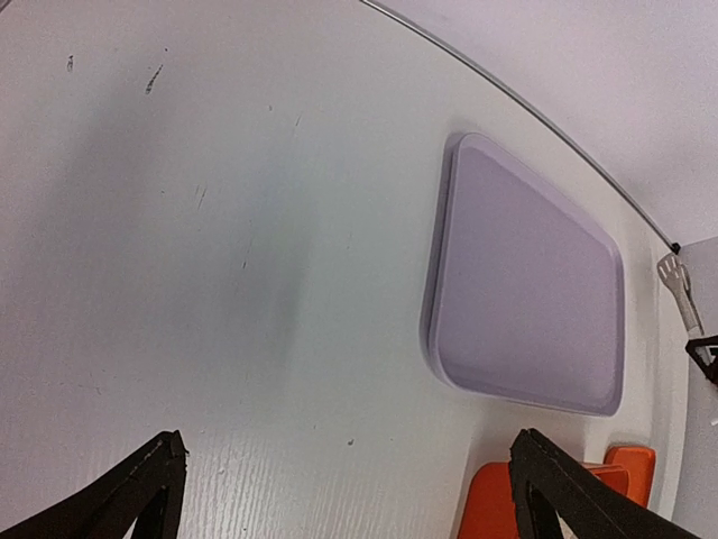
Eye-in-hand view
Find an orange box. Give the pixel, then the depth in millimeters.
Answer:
(494, 511), 216 millimeters
